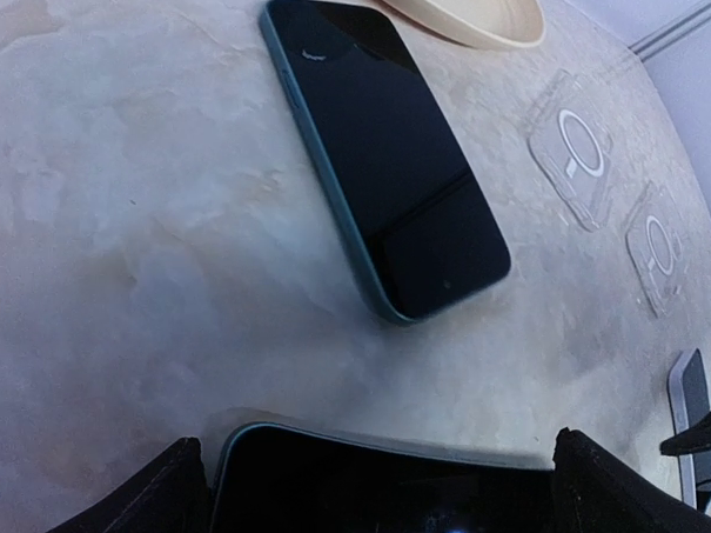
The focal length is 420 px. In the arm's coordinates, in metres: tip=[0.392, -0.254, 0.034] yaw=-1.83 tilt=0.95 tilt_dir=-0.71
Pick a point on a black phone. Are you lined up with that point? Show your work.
Black phone: at (287, 482)
Spot straight below the gripper: (337, 454)
Error right in the image ~ -0.015 m
Error up in the image ~ -0.008 m
Image right, in the arm's axes = (cos(yaw), sin(yaw)) = (cos(-1.83), sin(-1.83)) = (-0.256, -0.967)
Image up, in the arm's axes = (-sin(yaw), cos(yaw)) = (0.967, -0.256)
Move = error right * image right + error up * image up = -0.015 * (-0.256, -0.967) + (-0.008) * (0.967, -0.256) = (-0.004, 0.017) m
Target = tip + move = (0.392, -0.254) + (-0.004, 0.017) = (0.388, -0.237) m
Length of the move = sqrt((-0.004)**2 + 0.017**2) = 0.017 m
Lined up (within 0.02 m)? 0.017 < 0.02, so yes
